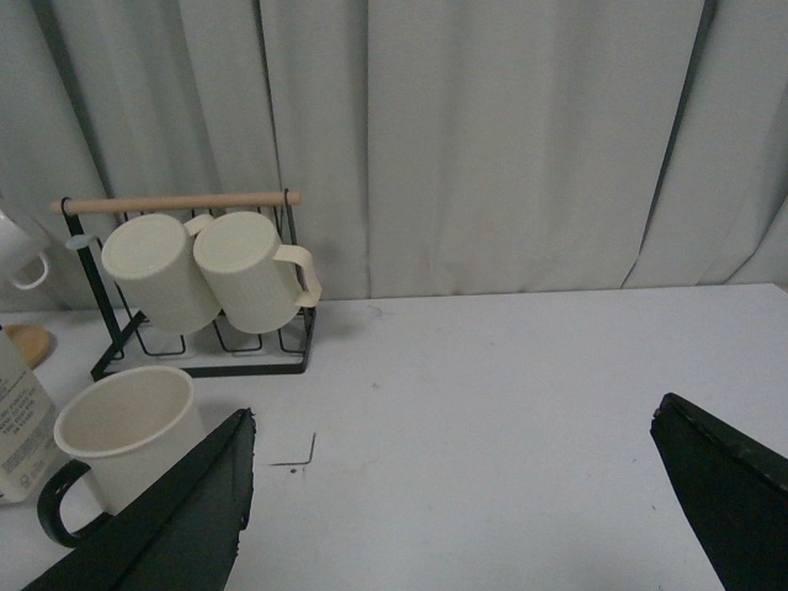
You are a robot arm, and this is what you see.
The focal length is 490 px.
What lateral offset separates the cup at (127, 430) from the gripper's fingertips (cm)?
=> Left: 22.9 cm.
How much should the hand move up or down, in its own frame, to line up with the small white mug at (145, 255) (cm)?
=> Down: 10.9 cm.
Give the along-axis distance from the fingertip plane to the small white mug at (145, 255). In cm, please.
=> 31.2 cm.
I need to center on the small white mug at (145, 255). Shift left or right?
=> Left.
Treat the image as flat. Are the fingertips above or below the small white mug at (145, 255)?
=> Below.
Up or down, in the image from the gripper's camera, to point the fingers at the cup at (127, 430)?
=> Down.
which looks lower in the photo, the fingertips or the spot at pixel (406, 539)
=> The spot at pixel (406, 539).
